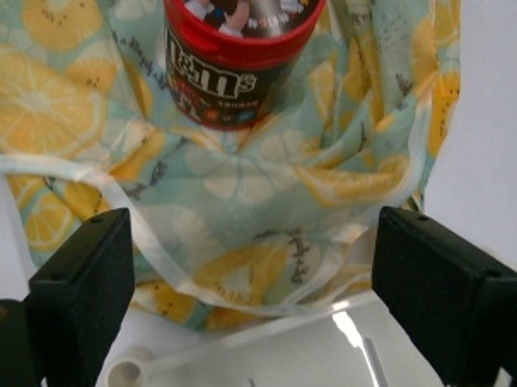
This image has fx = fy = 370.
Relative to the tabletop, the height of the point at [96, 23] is 3 centimetres.
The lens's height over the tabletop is 19 centimetres.
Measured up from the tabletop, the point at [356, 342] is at 0 centimetres.
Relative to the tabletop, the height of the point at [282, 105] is 2 centimetres.
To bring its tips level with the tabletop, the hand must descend 8 centimetres.
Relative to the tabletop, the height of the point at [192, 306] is 2 centimetres.
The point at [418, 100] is 5 centimetres above the tabletop.
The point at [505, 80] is 0 centimetres above the tabletop.
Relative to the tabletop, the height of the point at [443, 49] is 3 centimetres.
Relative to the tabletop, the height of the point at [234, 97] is 4 centimetres.
